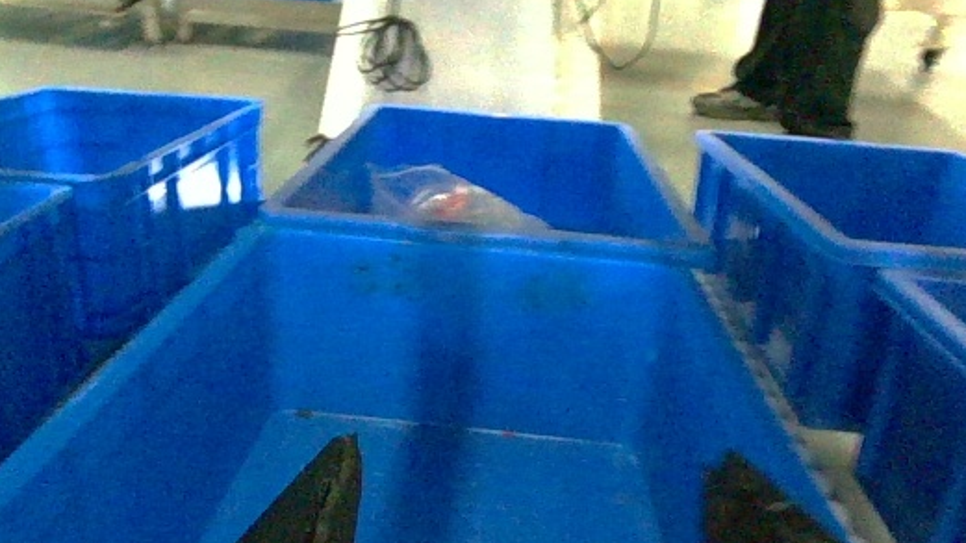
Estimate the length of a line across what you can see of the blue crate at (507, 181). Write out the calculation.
Actual size ≈ 33.7 cm
Edges: (311, 163), (674, 197)
Apparent size = √((674 − 311)² + (197 − 163)²) = 365 px
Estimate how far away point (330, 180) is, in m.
0.719
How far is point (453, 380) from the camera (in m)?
0.570
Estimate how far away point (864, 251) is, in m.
0.557
